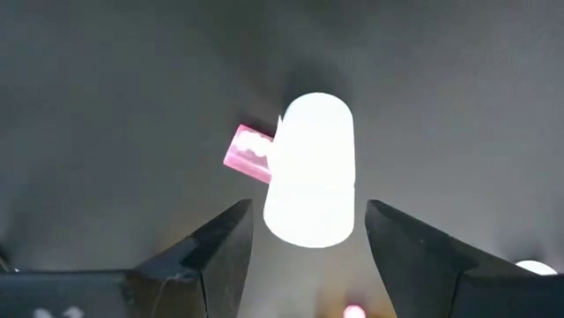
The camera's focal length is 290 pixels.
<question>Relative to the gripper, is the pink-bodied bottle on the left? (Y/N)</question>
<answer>Y.</answer>
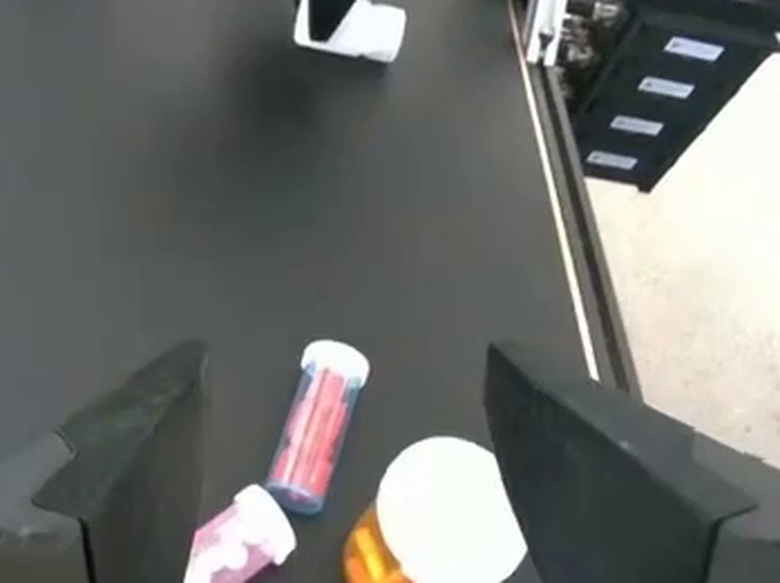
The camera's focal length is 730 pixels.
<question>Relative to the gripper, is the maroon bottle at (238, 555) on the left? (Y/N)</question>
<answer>Y.</answer>
